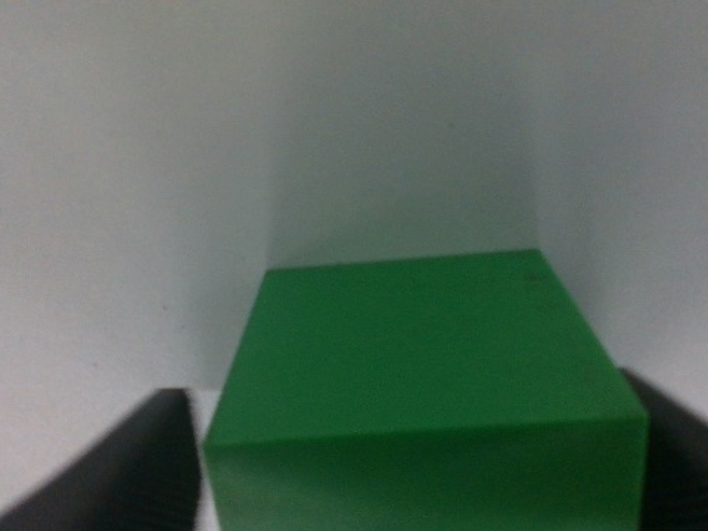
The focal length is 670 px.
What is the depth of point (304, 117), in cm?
11.2
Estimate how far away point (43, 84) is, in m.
0.11
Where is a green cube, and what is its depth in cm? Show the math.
Pixel: (421, 370)
Edge pixels: (224, 390), (630, 390)
Apparent size = 630 - 224 = 406 px
Physical size ~ 5.3 cm
Distance from the camera = focal length * physical size / apparent size = 670 * 5.3 / 406 = 8.7 cm
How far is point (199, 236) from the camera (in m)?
0.12
